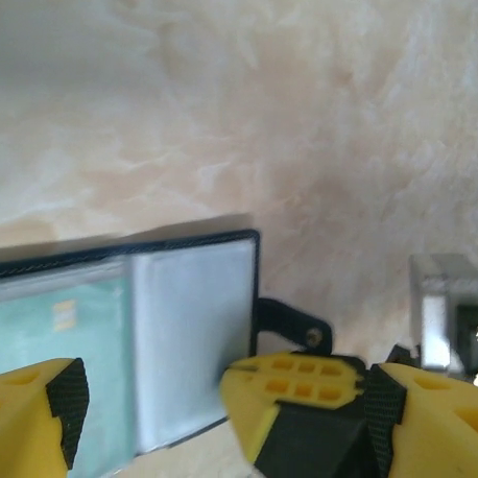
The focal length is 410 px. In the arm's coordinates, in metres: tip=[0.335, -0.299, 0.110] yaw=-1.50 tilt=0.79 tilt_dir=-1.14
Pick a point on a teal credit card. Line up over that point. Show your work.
Teal credit card: at (82, 320)
Spot straight below the gripper: (74, 289)
Gap right in the image ≈ 0.002 m
Gap up in the image ≈ -0.013 m
Image right, in the arm's axes = (cos(yaw), sin(yaw)) = (cos(-1.50), sin(-1.50)) = (0.071, -0.997)
Image up, in the arm's axes = (-sin(yaw), cos(yaw)) = (0.997, 0.071)
Move = gap right × image right + gap up × image up = 0.002 × (0.071, -0.997) + (-0.013) × (0.997, 0.071) = (-0.013, -0.003) m
Target = tip + move = (0.335, -0.299) + (-0.013, -0.003) = (0.322, -0.302) m
Length of the move = √((-0.013)² + (-0.003)²) = 0.013 m
Already lined up (within 0.02 m)? 0.013 < 0.02, so yes
